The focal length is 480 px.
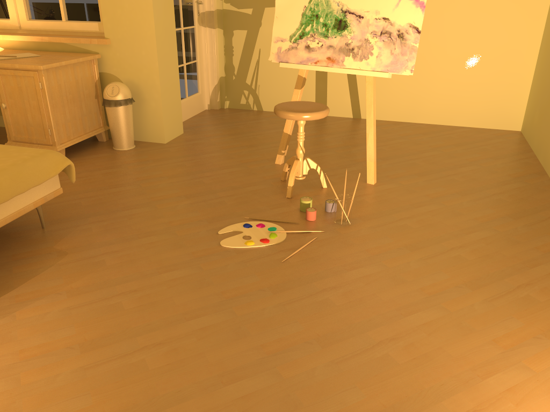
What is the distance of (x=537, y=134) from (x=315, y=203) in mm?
2181

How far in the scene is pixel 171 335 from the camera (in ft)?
6.04

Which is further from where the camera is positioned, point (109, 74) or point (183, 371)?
point (109, 74)

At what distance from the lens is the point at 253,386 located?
1.61m

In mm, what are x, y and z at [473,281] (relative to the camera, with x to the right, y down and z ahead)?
(915, 348, 2196)

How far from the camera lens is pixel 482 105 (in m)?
4.54

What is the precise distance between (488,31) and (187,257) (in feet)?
11.6

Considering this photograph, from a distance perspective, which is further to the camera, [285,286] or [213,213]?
[213,213]

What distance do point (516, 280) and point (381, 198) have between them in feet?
3.39

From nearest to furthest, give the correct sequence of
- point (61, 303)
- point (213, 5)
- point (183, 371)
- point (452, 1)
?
1. point (183, 371)
2. point (61, 303)
3. point (452, 1)
4. point (213, 5)

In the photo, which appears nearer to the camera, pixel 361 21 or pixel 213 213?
pixel 213 213

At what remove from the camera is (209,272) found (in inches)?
88.4

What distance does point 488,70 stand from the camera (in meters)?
4.40

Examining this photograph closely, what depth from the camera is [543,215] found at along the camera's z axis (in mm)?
2844

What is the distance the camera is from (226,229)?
2.64 meters

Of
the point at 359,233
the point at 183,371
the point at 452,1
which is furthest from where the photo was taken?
the point at 452,1

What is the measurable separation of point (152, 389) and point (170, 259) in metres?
0.84

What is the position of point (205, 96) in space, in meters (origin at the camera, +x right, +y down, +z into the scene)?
(-0.75, -1.19, 5.17)

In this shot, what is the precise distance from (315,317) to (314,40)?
205 centimetres

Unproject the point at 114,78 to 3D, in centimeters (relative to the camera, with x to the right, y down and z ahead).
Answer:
(-134, -106, 397)

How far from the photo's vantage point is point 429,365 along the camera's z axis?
1.71 m

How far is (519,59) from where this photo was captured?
4293 mm

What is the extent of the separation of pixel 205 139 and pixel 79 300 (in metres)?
2.39
